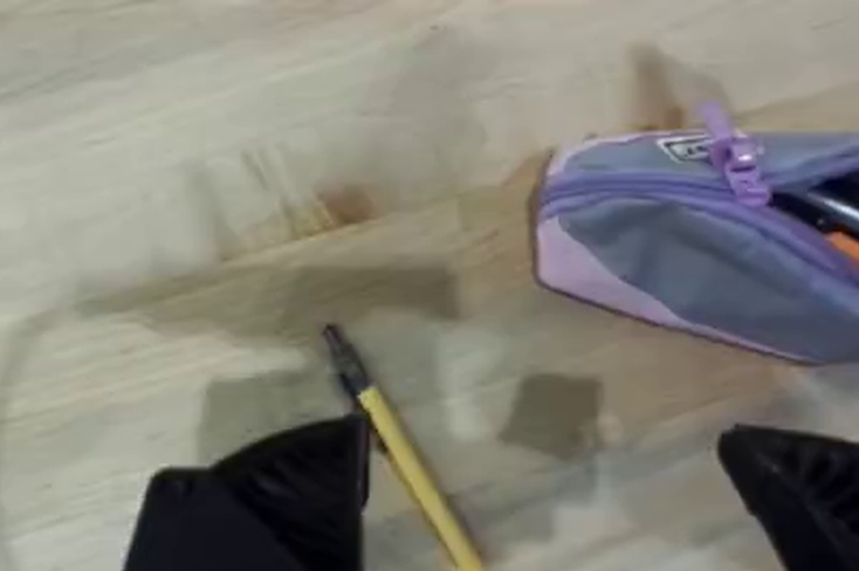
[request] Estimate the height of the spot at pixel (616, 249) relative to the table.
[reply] Around 2.1 in.
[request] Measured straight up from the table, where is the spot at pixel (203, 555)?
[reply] Around 10.5 in.
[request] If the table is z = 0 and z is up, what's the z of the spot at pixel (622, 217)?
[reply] Around 2.5 in.
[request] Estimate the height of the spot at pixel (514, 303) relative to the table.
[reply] Around 0.0 in.
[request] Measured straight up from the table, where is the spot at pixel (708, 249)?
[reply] Around 3.2 in.
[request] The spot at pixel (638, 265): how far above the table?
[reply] Around 2.2 in.
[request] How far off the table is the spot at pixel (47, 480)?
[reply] Around 0.0 in.
